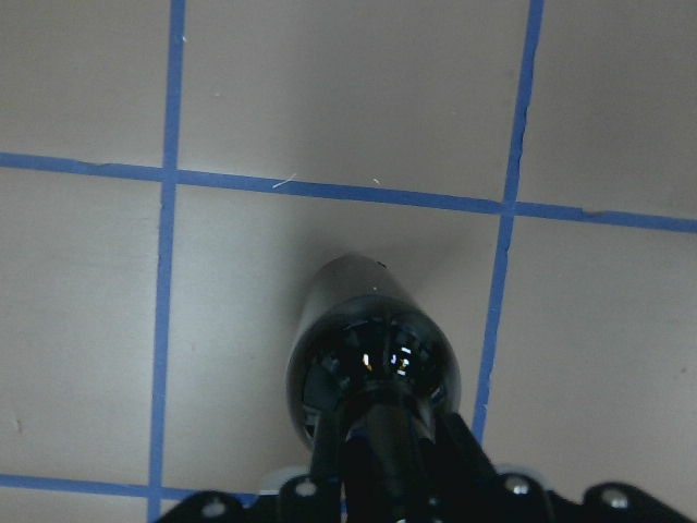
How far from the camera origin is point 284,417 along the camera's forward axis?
0.38 meters

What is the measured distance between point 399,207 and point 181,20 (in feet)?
0.64

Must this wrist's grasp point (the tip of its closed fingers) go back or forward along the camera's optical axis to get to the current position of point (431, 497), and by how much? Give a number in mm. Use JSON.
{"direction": "back", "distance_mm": 45}

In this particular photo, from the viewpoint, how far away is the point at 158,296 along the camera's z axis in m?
0.36

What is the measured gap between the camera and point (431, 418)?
6.58 inches

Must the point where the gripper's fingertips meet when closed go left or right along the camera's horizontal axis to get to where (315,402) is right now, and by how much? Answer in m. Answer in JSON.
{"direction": "left", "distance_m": 0.026}

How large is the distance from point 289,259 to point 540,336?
0.20 metres

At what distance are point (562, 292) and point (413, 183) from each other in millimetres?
138

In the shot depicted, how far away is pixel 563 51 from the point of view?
34.9cm

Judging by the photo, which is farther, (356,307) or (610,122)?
(610,122)

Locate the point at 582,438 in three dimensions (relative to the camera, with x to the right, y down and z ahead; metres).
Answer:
(0.177, 0.138, 0.389)

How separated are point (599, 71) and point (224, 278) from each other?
30.2 cm

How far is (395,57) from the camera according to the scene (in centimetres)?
34.6

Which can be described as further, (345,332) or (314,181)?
(314,181)

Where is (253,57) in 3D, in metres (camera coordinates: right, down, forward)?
(-0.068, -0.139, 0.344)

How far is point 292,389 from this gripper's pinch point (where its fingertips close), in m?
0.06

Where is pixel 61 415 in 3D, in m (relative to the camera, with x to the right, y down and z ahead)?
(-0.218, 0.116, 0.375)

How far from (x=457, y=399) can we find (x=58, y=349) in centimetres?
30.6

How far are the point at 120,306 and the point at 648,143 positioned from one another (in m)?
0.40

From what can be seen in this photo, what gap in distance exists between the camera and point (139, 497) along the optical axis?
38.5 centimetres

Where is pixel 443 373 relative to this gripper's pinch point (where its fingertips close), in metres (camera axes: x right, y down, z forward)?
(0.023, -0.015, 0.034)

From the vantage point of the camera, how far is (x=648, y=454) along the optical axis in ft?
1.29

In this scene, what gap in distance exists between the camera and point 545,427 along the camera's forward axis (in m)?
0.39

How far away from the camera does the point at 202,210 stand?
14.05 inches

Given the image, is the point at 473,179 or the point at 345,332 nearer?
the point at 345,332
